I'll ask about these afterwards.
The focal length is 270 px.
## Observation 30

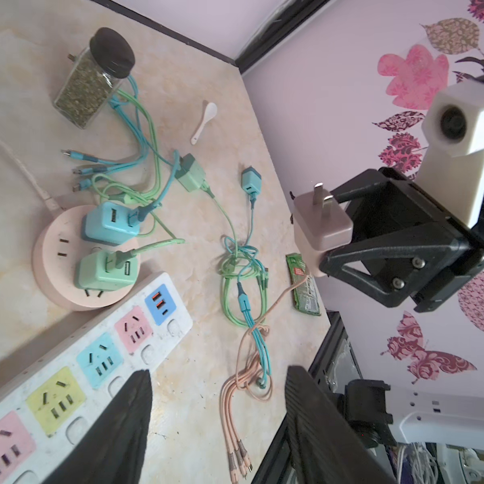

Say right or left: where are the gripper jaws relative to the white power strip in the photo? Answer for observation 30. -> right
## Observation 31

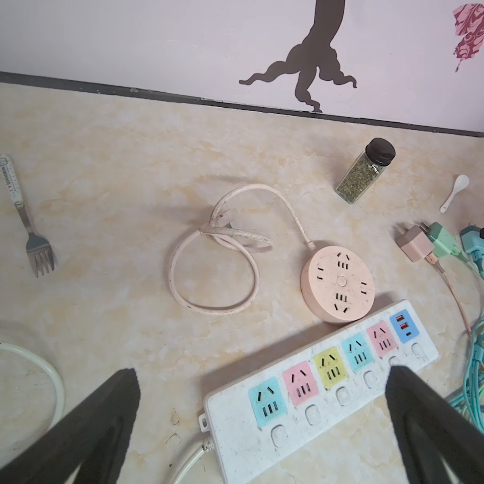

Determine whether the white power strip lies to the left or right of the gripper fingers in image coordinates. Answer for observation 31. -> right
